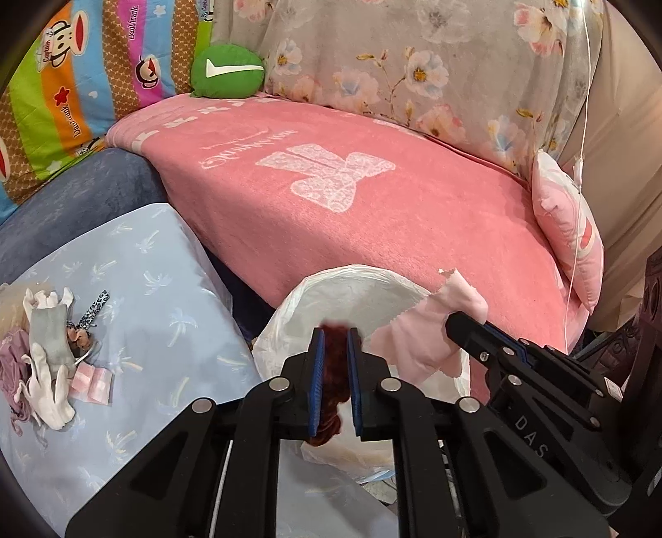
Work out which of the spot at (229, 210) and the spot at (288, 325) is closer to the camera.
1. the spot at (288, 325)
2. the spot at (229, 210)
=> 1.
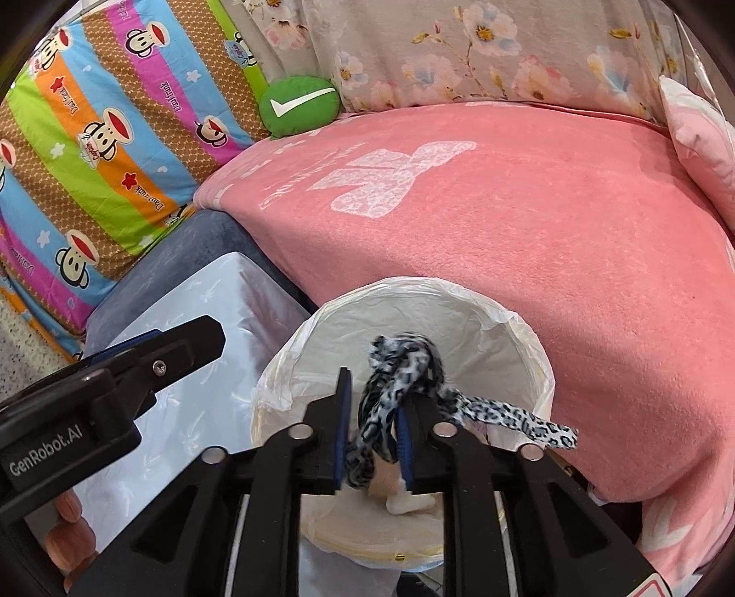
Work out which of the spot at (180, 368) and the spot at (246, 297) is closer to the camera.
1. the spot at (246, 297)
2. the spot at (180, 368)
=> 2.
